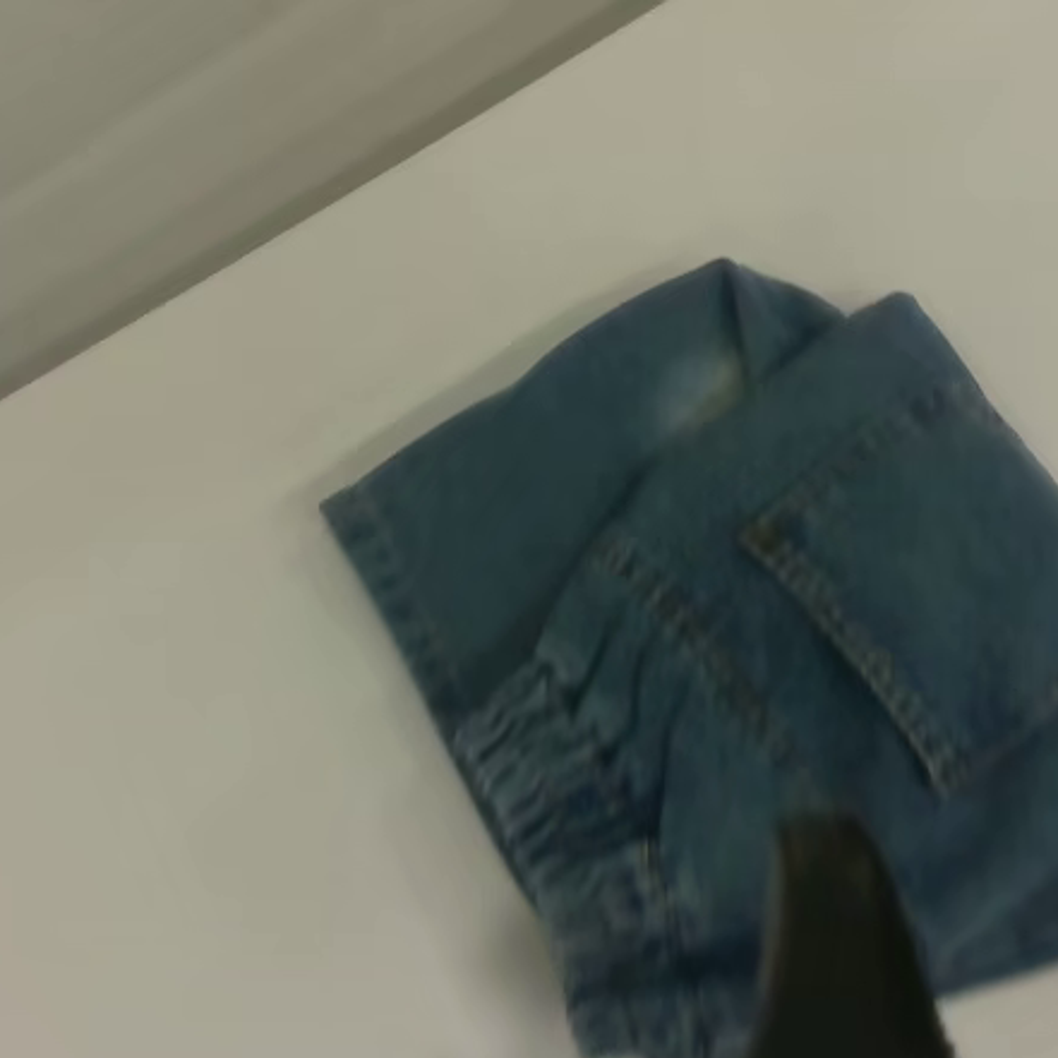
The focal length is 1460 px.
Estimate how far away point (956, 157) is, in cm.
62.6
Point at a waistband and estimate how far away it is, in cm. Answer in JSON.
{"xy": [574, 816], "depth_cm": 49.4}
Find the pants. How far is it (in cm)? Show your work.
Position in the image: (814, 624)
Opposite edges: (628, 302), (959, 992)
Size in the image = √((959 − 628)² + (992 − 302)²) = 765 px
Physical size ≈ 28.4 cm
Depth = focal length × physical size / size in the image = 1460 × 28.4 / 765 = 54.2 cm
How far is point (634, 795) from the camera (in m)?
0.50
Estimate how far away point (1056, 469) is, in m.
0.59
